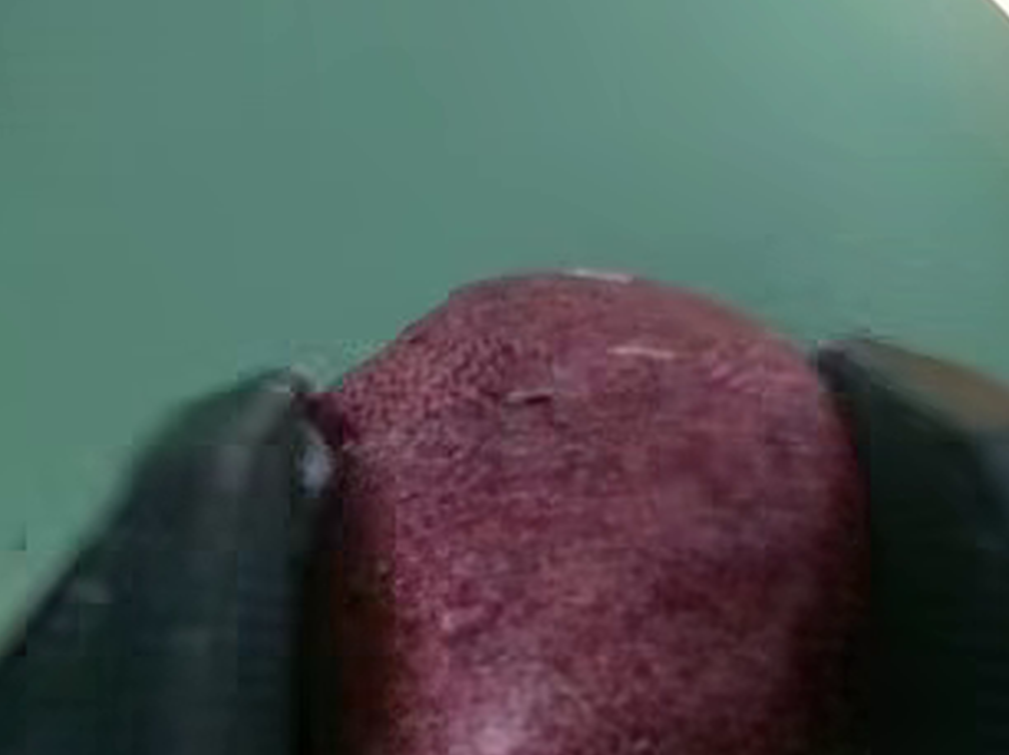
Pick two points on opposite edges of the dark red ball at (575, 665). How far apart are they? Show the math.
True span ≈ 3.5 cm
Edge pixels: (319, 653), (850, 678)
Apparent span = sqrt((850 - 319)^2 + (678 - 653)^2) = 532 px
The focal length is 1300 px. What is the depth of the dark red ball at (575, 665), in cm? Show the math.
Depth = focal length * true span / apparent span = 1300 * 3.5 / 532 = 8.6 cm
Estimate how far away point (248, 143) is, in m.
0.18
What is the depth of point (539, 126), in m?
0.18
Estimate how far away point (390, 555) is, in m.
0.09
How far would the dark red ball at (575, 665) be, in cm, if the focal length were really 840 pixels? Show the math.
Depth = focal length * true span / apparent span = 840 * 3.5 / 532 = 5.5 cm
